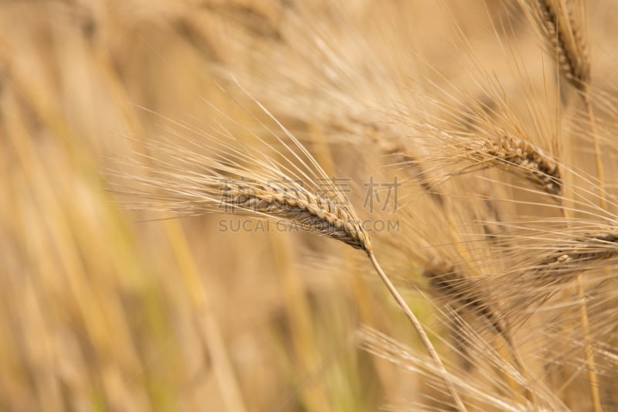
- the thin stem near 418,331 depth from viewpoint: 347 mm.
